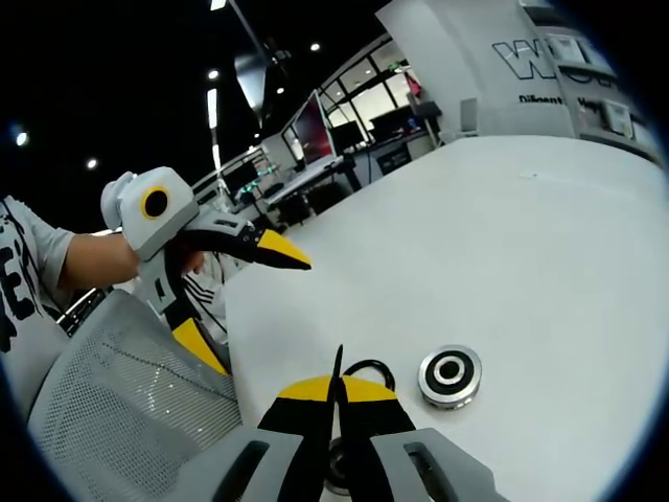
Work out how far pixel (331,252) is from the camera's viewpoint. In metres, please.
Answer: 0.369
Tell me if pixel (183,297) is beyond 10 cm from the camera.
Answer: Yes.
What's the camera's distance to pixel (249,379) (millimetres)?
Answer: 204
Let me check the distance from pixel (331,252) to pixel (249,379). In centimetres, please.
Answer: 23.5
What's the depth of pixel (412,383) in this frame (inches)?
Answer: 5.3
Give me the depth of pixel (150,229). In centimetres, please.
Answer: 13.4
